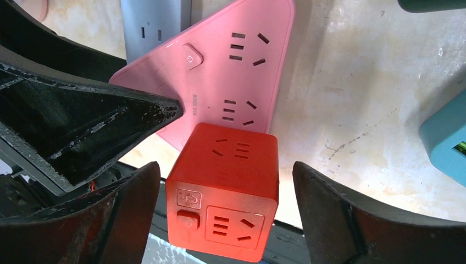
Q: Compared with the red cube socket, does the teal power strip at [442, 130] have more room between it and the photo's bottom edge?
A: yes
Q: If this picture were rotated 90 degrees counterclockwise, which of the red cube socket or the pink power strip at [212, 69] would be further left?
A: the pink power strip
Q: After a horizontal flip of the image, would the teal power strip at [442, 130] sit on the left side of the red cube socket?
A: yes
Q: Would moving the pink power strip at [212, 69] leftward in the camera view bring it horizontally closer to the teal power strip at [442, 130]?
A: no
